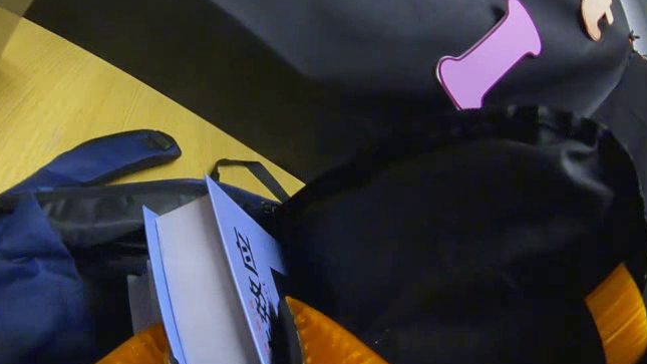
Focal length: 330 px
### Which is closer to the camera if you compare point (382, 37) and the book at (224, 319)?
The book at (224, 319).

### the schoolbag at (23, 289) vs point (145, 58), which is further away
Point (145, 58).

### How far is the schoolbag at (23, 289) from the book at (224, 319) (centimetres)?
Roughly 13.5 centimetres.

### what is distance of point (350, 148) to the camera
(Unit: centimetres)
Roughly 60.4 centimetres.

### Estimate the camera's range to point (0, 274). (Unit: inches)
Roughly 3.9 inches.

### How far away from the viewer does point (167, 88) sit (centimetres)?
Roughly 42.2 centimetres.

